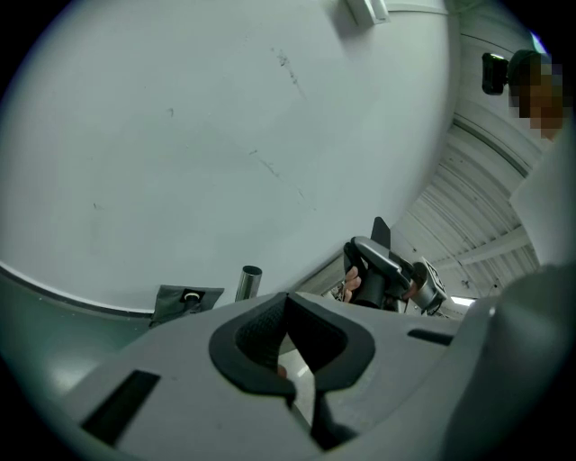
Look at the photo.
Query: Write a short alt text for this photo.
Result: A wide-angle view past black gripper jaws shows a pale, scuffed wall, a hand on a dark device, and a person at the upper right.
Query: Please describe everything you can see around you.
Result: Your black gripper jaws are at the bottom of a round, wide-angle view, in front of a pale wall with a few dark scuffs. Near the jaws are a short shiny metal cylinder and a dark flat piece with a round fitting, and to the right a hand is on a dark and grey device. A person with a pixelated face is at the upper right, below a ribbed, light-coloured ceiling.
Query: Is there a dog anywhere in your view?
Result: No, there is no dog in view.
Query: So how far is the point at (248, 282) from pixel (393, 273), in cm? Just the number.
Result: 20.1
Query: How far does the camera sit from pixel (364, 131), in cm? Just the number.
Result: 32.4
